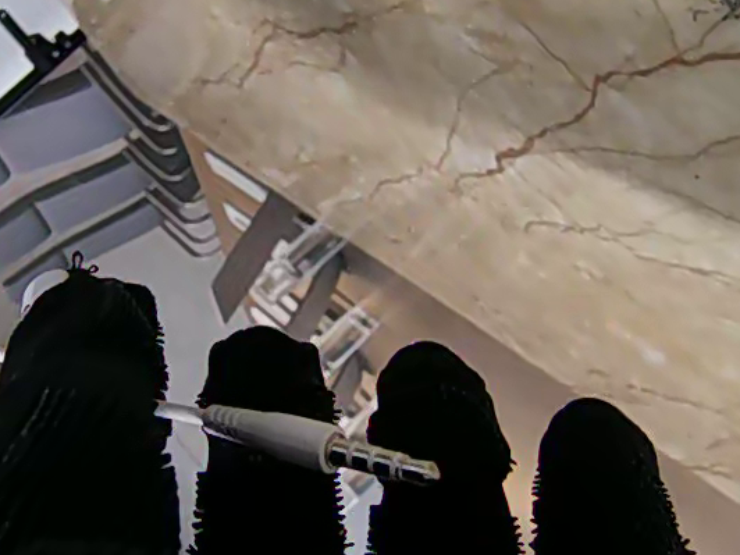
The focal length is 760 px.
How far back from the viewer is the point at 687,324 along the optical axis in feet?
1.056

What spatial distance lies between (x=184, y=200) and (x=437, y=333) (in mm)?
373

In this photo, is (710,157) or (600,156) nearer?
(710,157)

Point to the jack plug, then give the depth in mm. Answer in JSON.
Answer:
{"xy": [319, 445], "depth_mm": 111}

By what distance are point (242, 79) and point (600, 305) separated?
286 millimetres

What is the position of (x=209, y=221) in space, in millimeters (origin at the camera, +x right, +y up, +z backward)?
(-170, 58, -786)

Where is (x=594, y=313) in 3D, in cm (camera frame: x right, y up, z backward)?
(10.7, -1.8, -38.3)

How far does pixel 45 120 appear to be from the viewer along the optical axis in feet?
2.890

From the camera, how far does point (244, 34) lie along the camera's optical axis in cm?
44.2

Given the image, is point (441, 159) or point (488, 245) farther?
point (488, 245)

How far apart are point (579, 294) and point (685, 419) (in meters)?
0.085

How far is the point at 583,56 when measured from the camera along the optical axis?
24.0 centimetres

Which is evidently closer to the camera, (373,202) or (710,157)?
(710,157)

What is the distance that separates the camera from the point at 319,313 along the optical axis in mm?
648

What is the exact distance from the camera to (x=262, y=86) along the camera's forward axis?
496 mm

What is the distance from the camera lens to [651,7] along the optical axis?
0.206 m

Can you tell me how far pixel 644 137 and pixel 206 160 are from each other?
2.166 ft

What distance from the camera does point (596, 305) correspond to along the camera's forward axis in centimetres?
37.2
